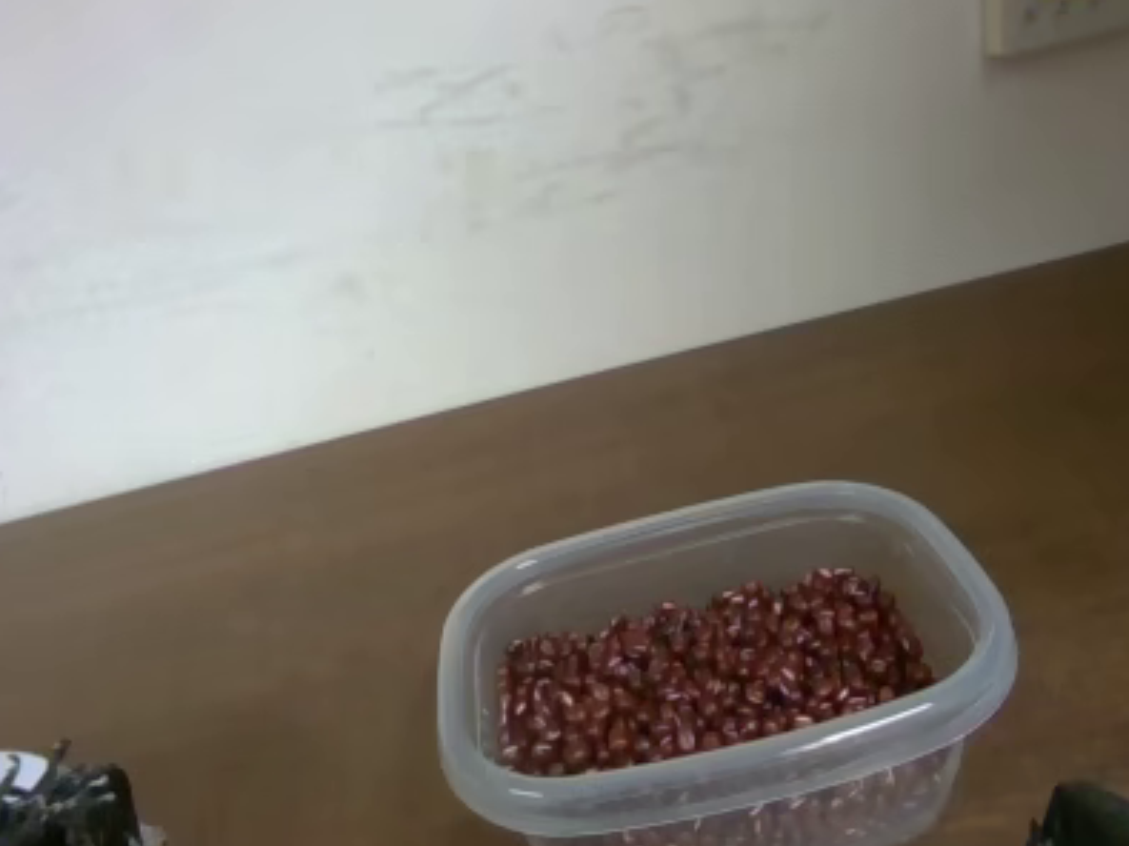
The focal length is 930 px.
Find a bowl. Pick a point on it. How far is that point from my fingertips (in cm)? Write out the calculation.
Where the fingertips would meet: pixel (593, 821), depth ≈ 9.5 cm
Bowl: pixel (681, 830), depth ≈ 24.6 cm
Ahead = object depth - fingertip depth = 24.6 - 9.5 = 15.1 cm
Right of the fingertips ≈ 2.3 cm
Down from the fingertips ≈ 5.8 cm
Total distance = √(ahead² + right² + down²) = √(15.1² + 2.3² + 5.8²) = 16.3 cm
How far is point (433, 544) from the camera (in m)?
0.487
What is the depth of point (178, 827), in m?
0.350
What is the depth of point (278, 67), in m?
0.527
